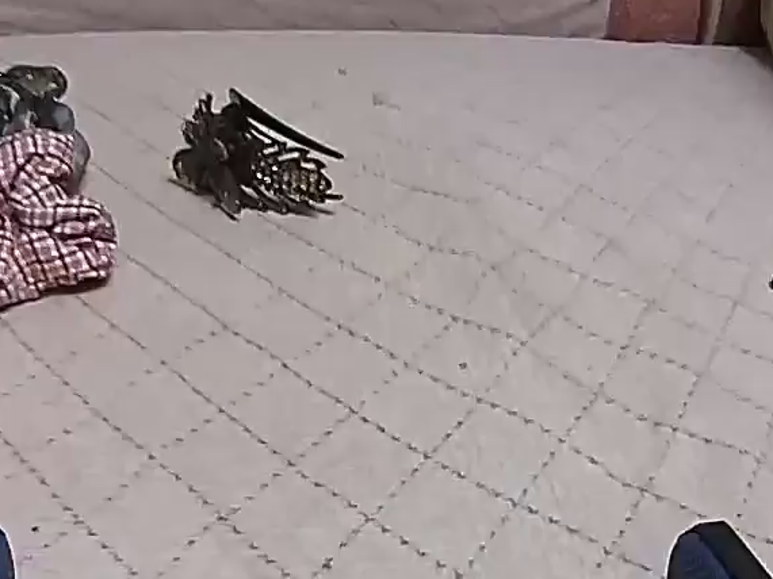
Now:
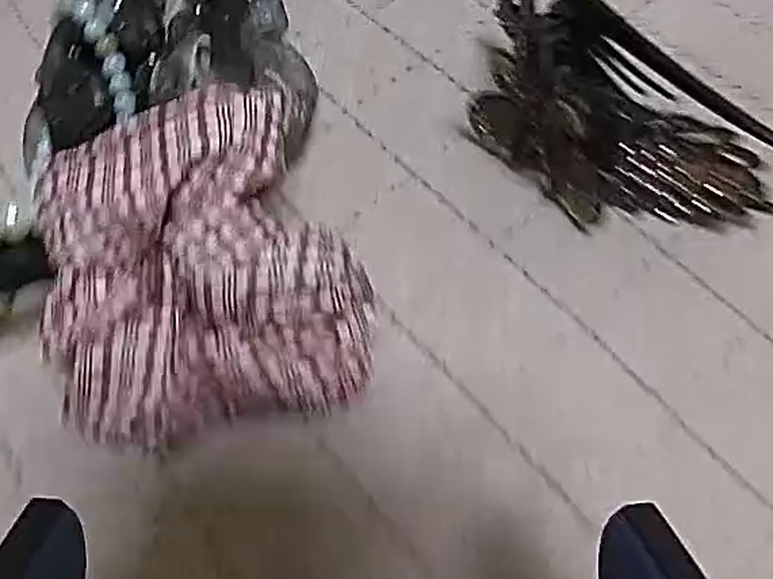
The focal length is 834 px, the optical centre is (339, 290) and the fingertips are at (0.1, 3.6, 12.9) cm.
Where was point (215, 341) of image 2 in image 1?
[36, 240]
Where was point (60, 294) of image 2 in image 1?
out of view
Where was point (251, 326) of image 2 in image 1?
[54, 235]
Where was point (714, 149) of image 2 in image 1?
[298, 161]
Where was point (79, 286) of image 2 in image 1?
out of view
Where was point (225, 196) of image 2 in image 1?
[43, 178]
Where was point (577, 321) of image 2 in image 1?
[226, 254]
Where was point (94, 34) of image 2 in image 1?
out of view
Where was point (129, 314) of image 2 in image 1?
out of view
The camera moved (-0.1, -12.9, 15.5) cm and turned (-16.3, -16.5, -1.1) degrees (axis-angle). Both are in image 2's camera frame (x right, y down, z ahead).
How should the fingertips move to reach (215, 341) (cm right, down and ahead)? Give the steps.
In image 1: (36, 240)
Lens distortion: small
Without the rotation = (36, 240) rotated by (16.3, 16.5, 1.1) degrees = (283, -3)
Parallax in y = -3 − 341 = -344 px
Pixels from centre = -3 − 290 = -293 px
Depth = (focal length × move down − pixels from centre × move ahead) ÷ parallax = (834 × (-12.9) − (-293) × 15.5) ÷ (-344) = (-10758.6 − (-4541.5)) ÷ (-344) = -6217.1 ÷ (-344) = 18.1 cm
Right of the camera = (x − centre x) × depth ÷ focal length = (215 − 339) × 18.1 ÷ 834 = -2.7 cm
Down from the camera = (y − centre y) × depth ÷ focal length = (341 − 290) × 18.1 ÷ 834 = 1.1 cm
Offset = (right, down, depth) − fingertips = (-2.7, 1.1, 18.1) − (0.1, 3.6, 12.9) = (-2.8, -2.5, 5.2) cm
Between the fingers? no
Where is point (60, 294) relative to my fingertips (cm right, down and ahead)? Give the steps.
In image 1: out of view, so can't triangulate
Depth ≈ 19.0 cm
Right of the camera ≈ -6.6 cm
Down from the camera ≈ 0.1 cm
Offset = (right, down, depth) − fingertips = (-6.6, 0.1, 19.0) − (0.1, 3.6, 12.9) = (-6.7, -3.5, 6.1) cm
Between the fingers? no
